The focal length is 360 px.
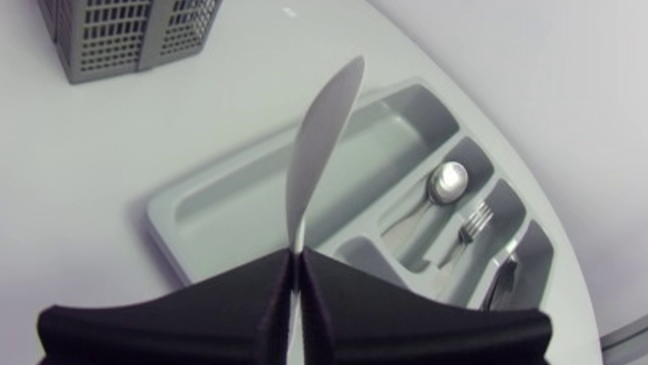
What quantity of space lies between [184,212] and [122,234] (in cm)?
4.6

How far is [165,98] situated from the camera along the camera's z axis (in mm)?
289

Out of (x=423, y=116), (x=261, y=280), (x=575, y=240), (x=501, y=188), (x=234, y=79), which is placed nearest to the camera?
(x=261, y=280)

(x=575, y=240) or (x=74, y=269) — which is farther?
(x=575, y=240)

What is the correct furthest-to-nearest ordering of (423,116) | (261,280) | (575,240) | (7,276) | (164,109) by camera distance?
(575,240)
(423,116)
(164,109)
(7,276)
(261,280)

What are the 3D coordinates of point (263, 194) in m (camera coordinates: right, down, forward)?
(-0.048, 0.010, 0.285)

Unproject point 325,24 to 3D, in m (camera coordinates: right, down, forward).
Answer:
(0.005, -0.236, 0.511)

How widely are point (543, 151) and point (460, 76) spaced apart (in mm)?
223

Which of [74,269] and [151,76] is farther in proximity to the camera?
[151,76]

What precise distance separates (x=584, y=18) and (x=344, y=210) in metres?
0.56

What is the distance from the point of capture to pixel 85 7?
7.61 inches

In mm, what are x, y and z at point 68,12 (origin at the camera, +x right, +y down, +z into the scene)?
(-192, -127, 201)

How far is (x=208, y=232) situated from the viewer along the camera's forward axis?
0.24 m

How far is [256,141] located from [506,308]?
1.038 ft

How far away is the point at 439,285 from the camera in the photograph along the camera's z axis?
0.32 meters

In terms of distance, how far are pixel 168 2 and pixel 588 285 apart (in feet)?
3.04

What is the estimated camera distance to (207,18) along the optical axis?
301 millimetres

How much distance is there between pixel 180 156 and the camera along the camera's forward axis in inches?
10.53

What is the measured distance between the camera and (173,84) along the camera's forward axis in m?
0.30

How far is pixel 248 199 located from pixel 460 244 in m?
0.23

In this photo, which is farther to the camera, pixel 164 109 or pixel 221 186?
pixel 164 109

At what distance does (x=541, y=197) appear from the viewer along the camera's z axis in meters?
0.58

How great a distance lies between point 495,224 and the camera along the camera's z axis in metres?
0.41
